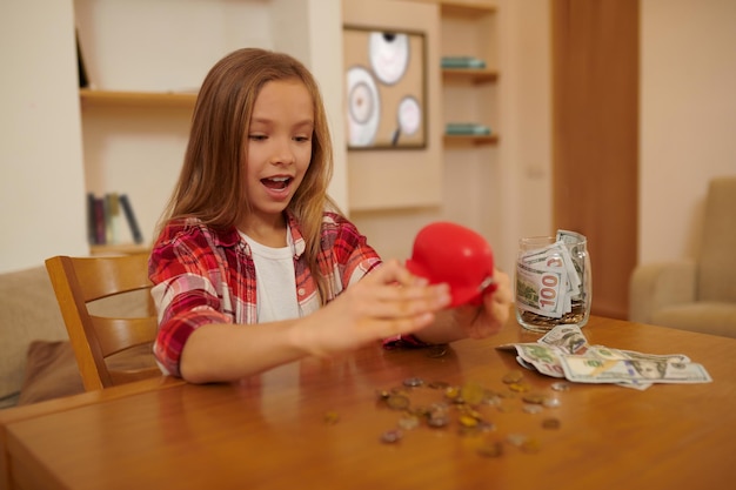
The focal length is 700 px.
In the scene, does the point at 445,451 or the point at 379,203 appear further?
the point at 379,203

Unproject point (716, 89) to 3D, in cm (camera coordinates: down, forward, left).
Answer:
(-82, 370, -183)

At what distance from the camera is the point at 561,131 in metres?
4.71

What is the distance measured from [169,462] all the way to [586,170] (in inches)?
170

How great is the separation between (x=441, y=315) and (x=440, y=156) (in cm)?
351

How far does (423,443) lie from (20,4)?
9.14 feet

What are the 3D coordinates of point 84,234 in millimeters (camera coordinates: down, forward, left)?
(-45, 2971, 1200)

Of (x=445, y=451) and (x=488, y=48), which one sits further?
(x=488, y=48)

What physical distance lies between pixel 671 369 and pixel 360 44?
3.42 metres

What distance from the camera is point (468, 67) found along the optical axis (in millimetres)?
4617

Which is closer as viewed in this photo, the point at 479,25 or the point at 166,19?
the point at 166,19

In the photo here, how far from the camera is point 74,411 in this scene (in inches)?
32.1

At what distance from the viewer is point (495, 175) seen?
4949 millimetres

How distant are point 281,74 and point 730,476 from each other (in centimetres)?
97

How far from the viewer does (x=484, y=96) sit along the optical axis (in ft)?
16.4

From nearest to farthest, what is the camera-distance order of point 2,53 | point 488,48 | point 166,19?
1. point 2,53
2. point 166,19
3. point 488,48

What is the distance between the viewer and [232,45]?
370 cm

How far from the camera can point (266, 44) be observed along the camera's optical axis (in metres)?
3.78

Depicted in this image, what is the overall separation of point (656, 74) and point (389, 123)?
1.54 metres

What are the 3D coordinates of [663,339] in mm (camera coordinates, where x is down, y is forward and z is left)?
(148, 1104, -465)

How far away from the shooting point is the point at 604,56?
14.4 feet

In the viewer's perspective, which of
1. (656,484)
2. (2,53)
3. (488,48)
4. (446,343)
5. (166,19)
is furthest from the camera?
(488,48)

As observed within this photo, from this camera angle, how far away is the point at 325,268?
1.39 metres
